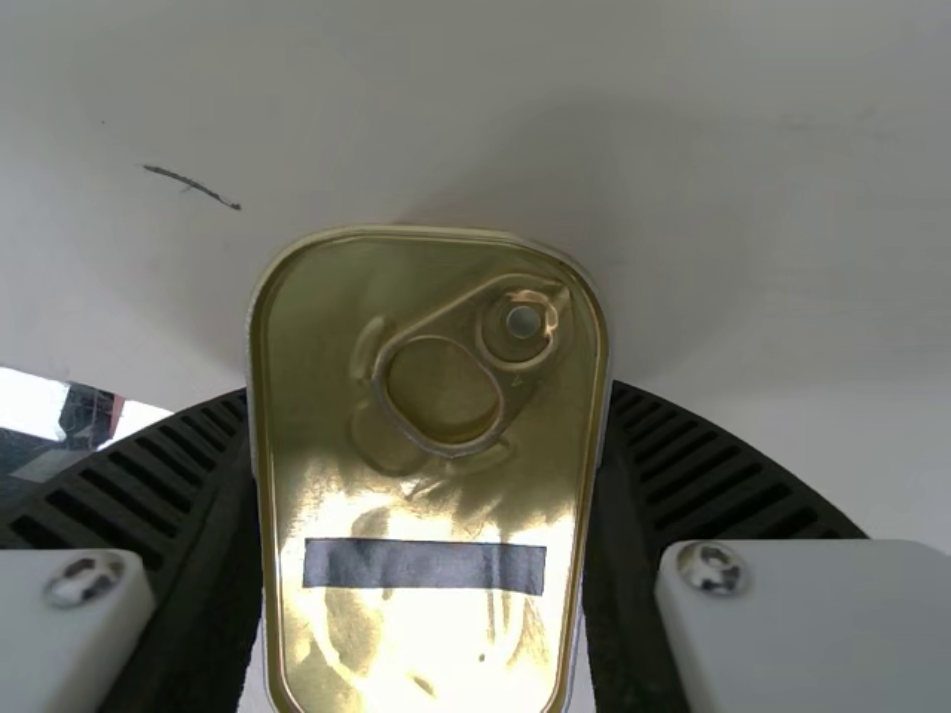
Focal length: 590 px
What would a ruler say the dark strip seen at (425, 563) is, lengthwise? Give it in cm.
around 3.8 cm
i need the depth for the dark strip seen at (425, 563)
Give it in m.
around 0.093 m
